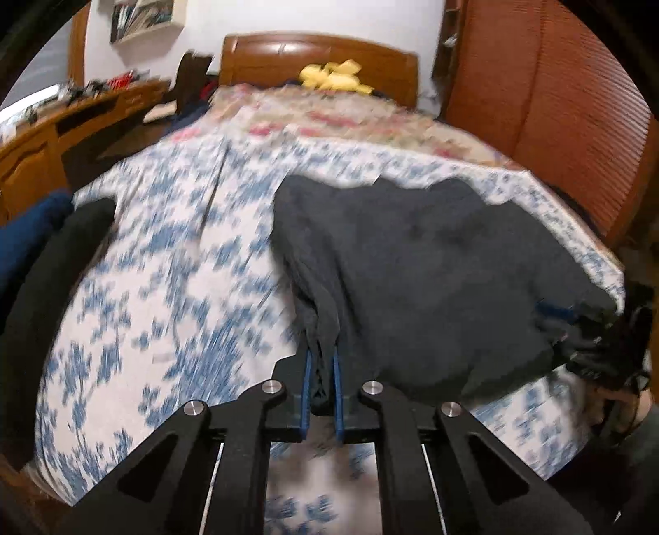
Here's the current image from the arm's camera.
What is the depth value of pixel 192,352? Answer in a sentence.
Pixel 192,352 sits about 165 mm away.
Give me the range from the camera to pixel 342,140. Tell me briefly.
Approximately 623 mm.
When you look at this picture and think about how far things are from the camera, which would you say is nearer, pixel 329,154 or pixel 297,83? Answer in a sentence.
It looks like pixel 329,154 is nearer.
